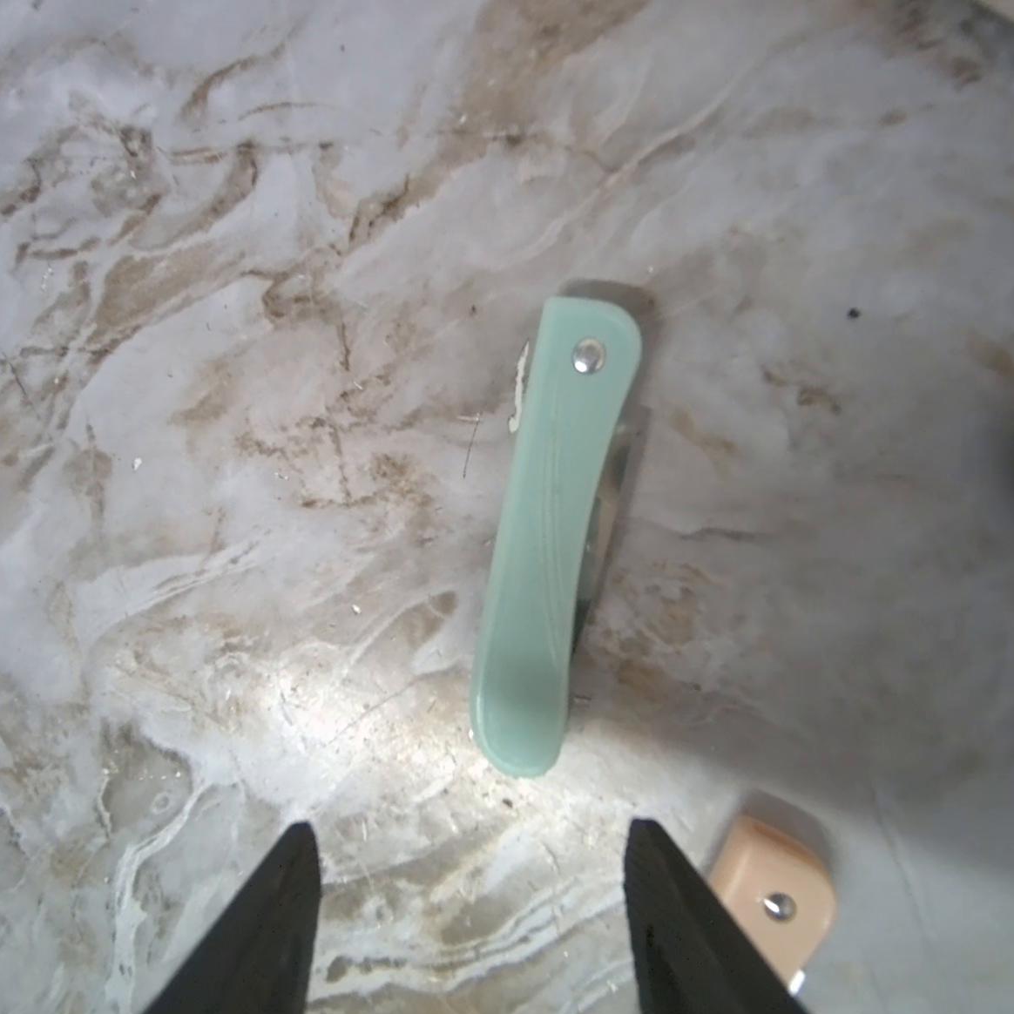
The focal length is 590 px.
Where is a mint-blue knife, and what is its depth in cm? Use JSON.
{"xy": [554, 541], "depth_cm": 13.3}
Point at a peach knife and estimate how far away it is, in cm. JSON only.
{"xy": [774, 897], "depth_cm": 11.8}
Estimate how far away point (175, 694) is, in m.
0.166
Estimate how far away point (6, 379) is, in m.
0.177
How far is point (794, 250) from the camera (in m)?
0.116
